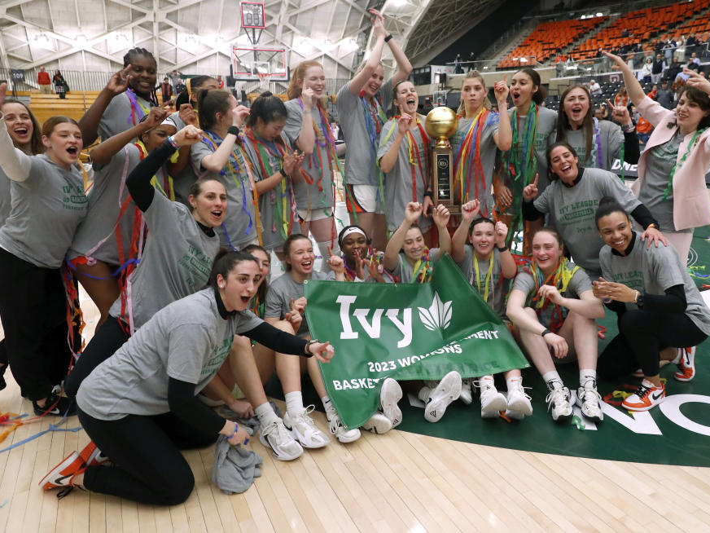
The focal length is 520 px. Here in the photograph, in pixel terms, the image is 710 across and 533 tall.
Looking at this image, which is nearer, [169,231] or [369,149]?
[169,231]

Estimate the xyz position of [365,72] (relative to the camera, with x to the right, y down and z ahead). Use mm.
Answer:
(66, -1248, 3367)

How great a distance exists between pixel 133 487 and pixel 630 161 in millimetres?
3400

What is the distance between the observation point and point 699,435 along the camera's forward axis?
2.47 meters

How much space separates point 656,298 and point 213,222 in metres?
2.20

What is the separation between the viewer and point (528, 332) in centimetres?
292

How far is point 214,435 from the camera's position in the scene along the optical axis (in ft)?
8.39

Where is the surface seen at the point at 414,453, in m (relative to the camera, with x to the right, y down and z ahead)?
(0.28, 0.87, 2.43)

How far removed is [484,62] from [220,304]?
20.1 m

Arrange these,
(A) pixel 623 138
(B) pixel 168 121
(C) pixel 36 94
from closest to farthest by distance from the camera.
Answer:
(B) pixel 168 121, (A) pixel 623 138, (C) pixel 36 94

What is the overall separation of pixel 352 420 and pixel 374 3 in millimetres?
23424

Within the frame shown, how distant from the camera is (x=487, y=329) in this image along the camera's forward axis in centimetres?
295

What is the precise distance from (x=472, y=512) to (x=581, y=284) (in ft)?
4.93

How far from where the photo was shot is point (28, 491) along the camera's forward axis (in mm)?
2239

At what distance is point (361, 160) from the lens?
3603 millimetres

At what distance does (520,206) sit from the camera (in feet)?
11.5

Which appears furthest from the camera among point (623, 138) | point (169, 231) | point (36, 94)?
point (36, 94)

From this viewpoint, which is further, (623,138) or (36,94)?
(36,94)

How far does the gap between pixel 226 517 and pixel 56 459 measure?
1.00 metres

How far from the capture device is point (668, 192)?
3089 millimetres

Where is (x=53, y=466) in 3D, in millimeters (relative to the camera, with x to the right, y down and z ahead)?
(-1382, 916, 2415)

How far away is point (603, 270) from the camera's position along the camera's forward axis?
115 inches

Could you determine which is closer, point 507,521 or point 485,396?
point 507,521
